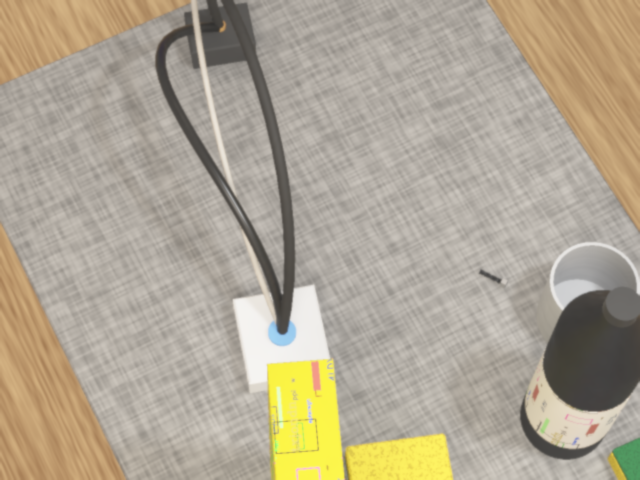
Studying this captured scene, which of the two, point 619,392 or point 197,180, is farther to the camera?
point 197,180

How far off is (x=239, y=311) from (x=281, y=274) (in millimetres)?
75

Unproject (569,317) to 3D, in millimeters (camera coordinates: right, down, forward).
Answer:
(215, 67, 1369)

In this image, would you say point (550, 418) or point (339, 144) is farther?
point (339, 144)

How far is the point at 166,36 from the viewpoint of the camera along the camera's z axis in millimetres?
1619

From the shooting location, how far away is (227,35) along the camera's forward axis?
1.719 m

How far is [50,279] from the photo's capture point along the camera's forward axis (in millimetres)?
1641

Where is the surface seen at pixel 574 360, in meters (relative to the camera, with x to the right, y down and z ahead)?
(0.218, 0.103, 1.361)

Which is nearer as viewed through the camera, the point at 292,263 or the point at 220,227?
the point at 292,263

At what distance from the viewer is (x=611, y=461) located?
5.126ft

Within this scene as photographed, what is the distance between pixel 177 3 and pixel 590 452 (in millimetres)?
1416

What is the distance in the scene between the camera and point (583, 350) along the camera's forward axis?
135.0 centimetres

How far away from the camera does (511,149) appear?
171.2 cm

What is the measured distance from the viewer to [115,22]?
2724mm

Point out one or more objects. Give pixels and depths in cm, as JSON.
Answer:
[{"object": "bottle", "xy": [584, 374], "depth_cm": 136.1}]

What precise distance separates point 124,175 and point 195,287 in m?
0.151

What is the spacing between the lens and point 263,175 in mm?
1694

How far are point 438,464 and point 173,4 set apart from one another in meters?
1.403
